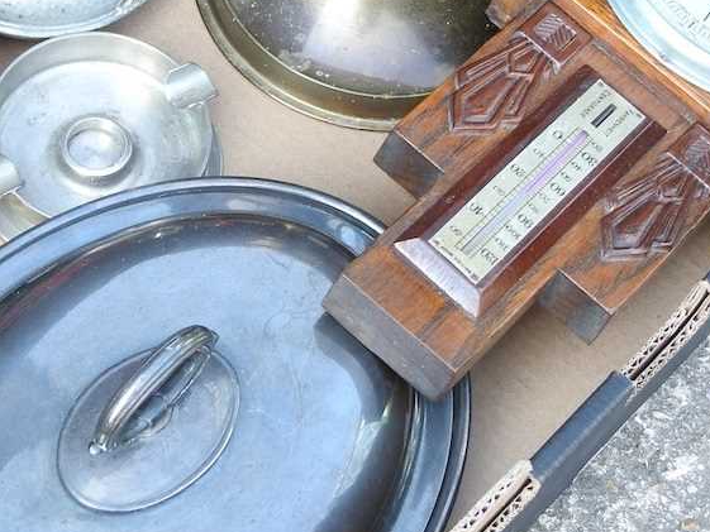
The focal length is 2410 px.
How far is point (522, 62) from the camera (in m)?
1.173
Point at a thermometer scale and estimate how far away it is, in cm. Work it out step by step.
Position in the image: (538, 183)
Edge pixels: (452, 264), (624, 100)
Apparent size = sqrt((624 - 452)^2 + (264 - 100)^2) = 238 px
Actual size ≈ 11.2 cm
Depth = focal length * actual size / apparent size = 2410 * 11.2 / 238 = 113.4 cm
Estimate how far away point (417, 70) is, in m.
1.295
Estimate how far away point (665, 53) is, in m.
1.164
